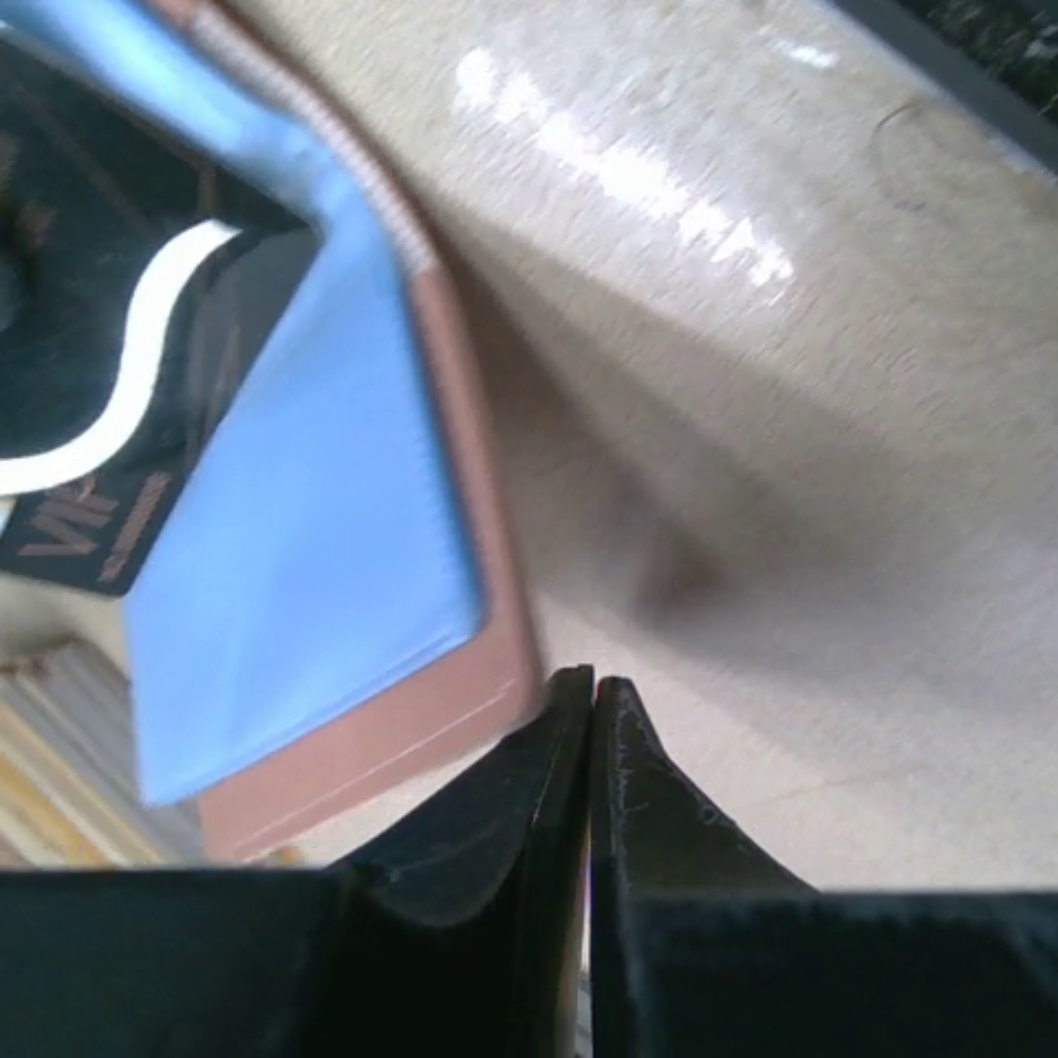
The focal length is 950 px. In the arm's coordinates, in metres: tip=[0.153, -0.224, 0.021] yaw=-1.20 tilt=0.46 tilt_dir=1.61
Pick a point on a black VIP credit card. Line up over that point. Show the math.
Black VIP credit card: at (106, 375)
Spot straight below the gripper: (636, 629)
Gap right in the image ≈ -0.077 m
Gap up in the image ≈ 0.041 m
Image right, in the arm's axes = (cos(yaw), sin(yaw)) = (cos(-1.20), sin(-1.20)) = (0.362, -0.932)
Image up, in the arm's axes = (-sin(yaw), cos(yaw)) = (0.932, 0.362)
Move = gap right * image right + gap up * image up = -0.077 * (0.362, -0.932) + 0.041 * (0.932, 0.362) = (0.010, 0.087) m
New position = tip + move = (0.153, -0.224) + (0.010, 0.087) = (0.163, -0.137) m
Length of the move = sqrt(0.010^2 + 0.087^2) = 0.088 m
Lined up before moving (within 0.02 m)? 0.088 >= 0.02, so no
